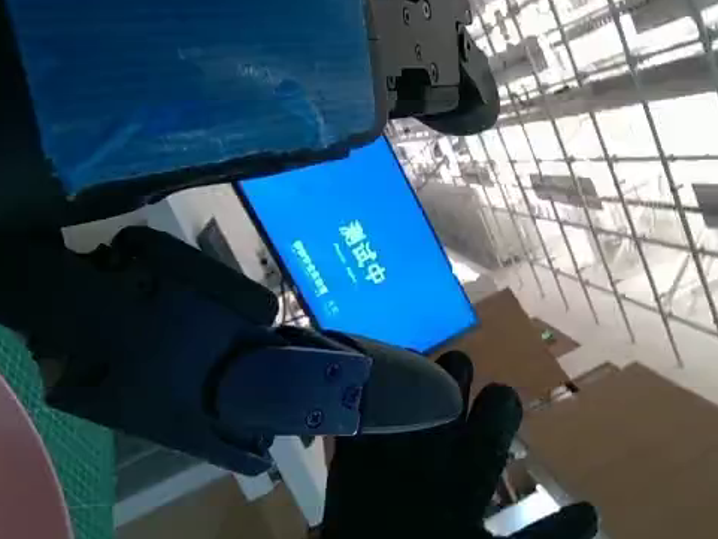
Input: The point at column 379, row 176 is less than 9 feet from camera, true? Write 1 for yes and 0 for no.
Output: 1
Input: distance camera the point at column 367, row 196
In feet, please.
Output: I'd estimate 4.4 feet.
Input: Give me the range from the camera to the point at column 305, row 235. In feet, please.
Output: Looks like 4.4 feet.
